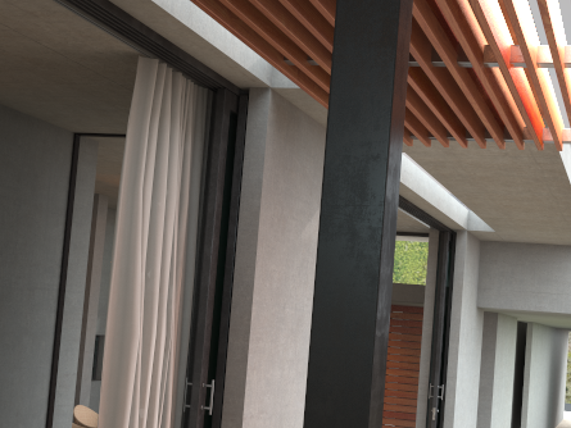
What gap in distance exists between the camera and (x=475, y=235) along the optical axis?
49.0ft

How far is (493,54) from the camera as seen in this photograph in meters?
4.83

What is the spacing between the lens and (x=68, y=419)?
8.93 m

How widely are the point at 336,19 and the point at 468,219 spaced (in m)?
12.4

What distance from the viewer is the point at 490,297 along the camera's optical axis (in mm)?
15557

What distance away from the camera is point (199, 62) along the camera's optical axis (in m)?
5.95

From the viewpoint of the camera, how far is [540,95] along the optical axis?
17.1 feet

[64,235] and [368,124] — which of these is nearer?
[368,124]

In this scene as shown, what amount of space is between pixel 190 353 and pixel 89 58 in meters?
1.75

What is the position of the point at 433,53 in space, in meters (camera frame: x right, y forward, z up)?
(0.64, 4.91, 0.70)

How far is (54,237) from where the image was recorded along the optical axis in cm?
857

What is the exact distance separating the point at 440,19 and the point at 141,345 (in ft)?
8.18

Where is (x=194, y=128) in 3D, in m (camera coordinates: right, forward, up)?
(-0.52, 6.45, 0.48)

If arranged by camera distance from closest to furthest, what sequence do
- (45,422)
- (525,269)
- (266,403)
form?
(266,403)
(45,422)
(525,269)

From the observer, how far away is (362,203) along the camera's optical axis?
6.91ft

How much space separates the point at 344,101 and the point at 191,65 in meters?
3.87

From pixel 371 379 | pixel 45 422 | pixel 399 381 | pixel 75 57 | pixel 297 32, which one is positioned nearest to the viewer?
pixel 371 379

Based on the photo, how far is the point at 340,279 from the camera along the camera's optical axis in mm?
2101

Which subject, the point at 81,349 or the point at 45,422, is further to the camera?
the point at 81,349

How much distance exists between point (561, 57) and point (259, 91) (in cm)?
229

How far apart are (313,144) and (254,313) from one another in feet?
4.80

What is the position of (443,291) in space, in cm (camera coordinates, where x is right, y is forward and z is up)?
(197, 1417, -97)
